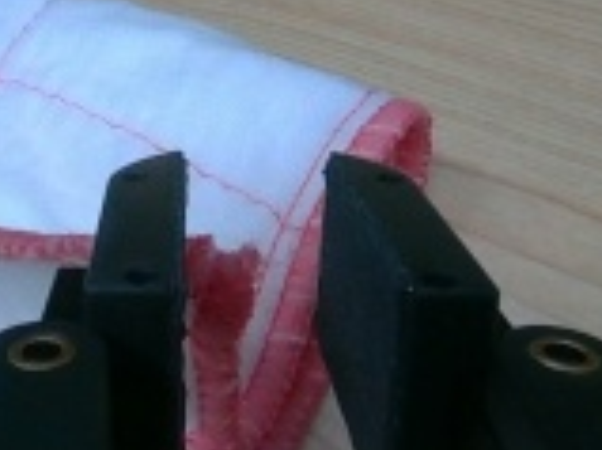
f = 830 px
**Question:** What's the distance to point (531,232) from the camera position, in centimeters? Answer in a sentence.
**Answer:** Point (531,232) is at a depth of 17.9 centimeters.

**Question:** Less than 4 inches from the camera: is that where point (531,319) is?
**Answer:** No.

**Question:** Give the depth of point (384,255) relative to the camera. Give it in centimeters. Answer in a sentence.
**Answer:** In camera coordinates, point (384,255) has a depth of 8.2 centimeters.

